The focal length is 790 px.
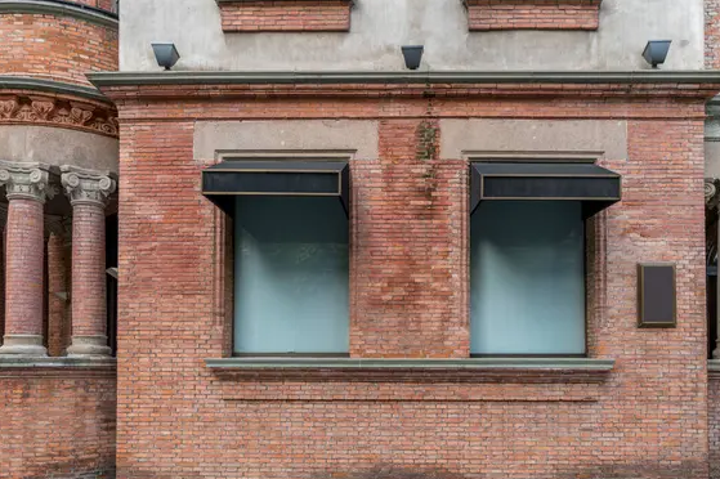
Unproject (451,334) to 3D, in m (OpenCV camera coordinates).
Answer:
(1.25, 1.29, 10.82)

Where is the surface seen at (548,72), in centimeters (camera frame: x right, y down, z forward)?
(256, -227, 1078)

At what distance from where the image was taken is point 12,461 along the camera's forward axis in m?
10.8

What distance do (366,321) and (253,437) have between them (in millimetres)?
2189

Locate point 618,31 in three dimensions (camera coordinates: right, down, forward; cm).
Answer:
(365, -293, 1114)

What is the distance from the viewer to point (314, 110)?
436 inches

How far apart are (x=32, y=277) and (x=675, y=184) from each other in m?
9.18

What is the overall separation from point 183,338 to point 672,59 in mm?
7827

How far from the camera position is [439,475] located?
1068 centimetres

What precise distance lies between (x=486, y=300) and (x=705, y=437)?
344cm

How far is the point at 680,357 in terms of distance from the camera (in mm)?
10759

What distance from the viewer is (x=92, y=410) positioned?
1124 centimetres

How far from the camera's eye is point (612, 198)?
10.1 m

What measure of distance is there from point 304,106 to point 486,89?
2.53 metres

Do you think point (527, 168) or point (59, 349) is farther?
point (59, 349)

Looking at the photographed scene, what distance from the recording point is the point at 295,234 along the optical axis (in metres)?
11.5

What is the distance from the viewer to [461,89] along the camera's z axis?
10921 mm

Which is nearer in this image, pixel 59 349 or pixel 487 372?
pixel 487 372

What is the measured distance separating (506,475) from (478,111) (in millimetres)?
4986

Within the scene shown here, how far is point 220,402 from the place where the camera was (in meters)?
10.8

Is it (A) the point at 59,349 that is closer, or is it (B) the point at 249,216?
(B) the point at 249,216
